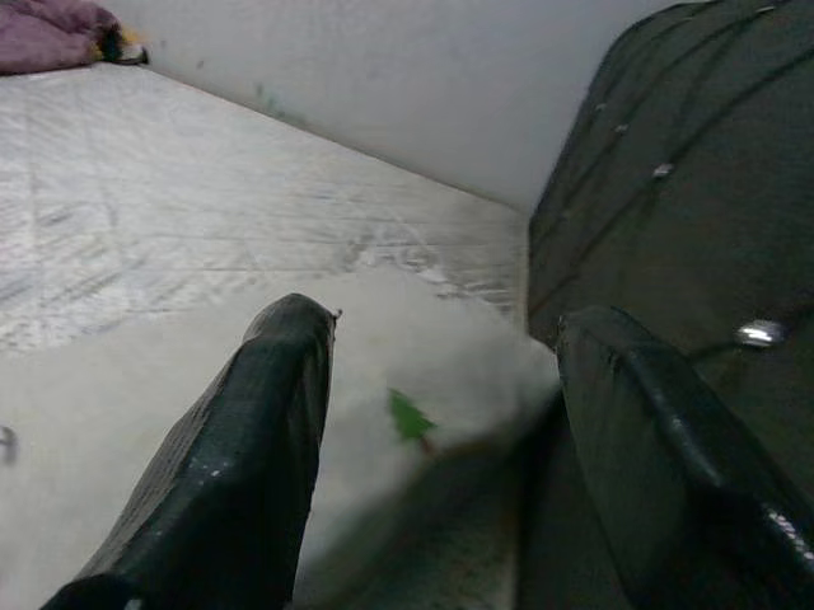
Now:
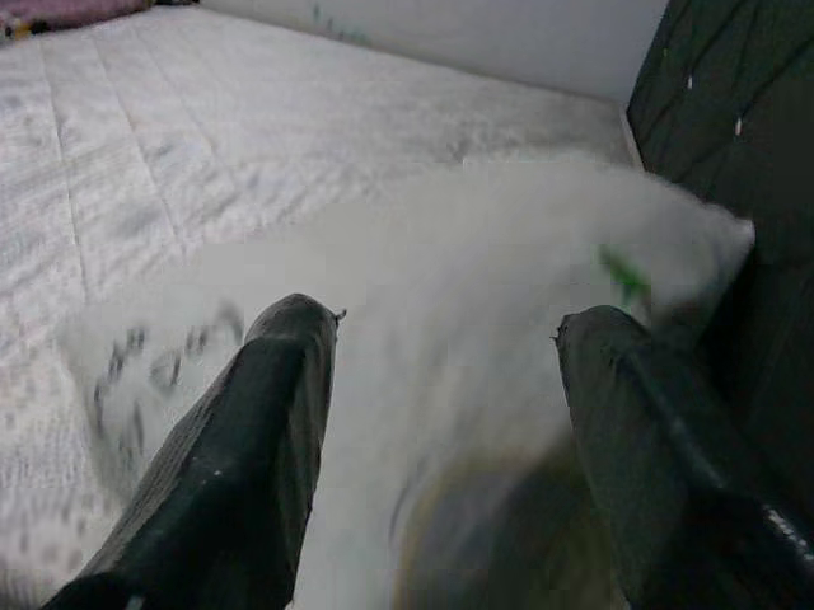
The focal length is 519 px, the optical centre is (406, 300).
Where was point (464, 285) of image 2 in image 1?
hidden
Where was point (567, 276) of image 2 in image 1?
[344, 421]
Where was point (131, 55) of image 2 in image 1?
[59, 111]
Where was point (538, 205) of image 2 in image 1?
[350, 343]
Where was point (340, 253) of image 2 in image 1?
[141, 380]
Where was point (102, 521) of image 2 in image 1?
out of view
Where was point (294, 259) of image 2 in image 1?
[97, 382]
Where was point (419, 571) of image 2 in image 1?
out of view
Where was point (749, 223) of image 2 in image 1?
hidden
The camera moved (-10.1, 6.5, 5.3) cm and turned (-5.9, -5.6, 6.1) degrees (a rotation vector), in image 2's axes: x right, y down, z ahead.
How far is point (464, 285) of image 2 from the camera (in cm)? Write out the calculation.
In image 1: hidden, so can't triangulate
Estimated depth ≈ 30.3 cm
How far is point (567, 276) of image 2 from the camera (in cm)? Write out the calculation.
In image 1: (344, 421)
Lens distortion: small
Without the rotation = (344, 421) rotated by (5.9, 5.6, -6.1) degrees = (406, 368)
Parallax in x = 406 - 567 = -161 px
Pixels from centre = 406 - 406 = 0 px
Depth = (focal length · move right - pixels from centre · move ahead) / parallax = (519 · (-10.1) - 0 · 5.3) / (-161) = (-5241.9 - 0) / (-161) = -5241.9 / (-161) = 32.6 cm
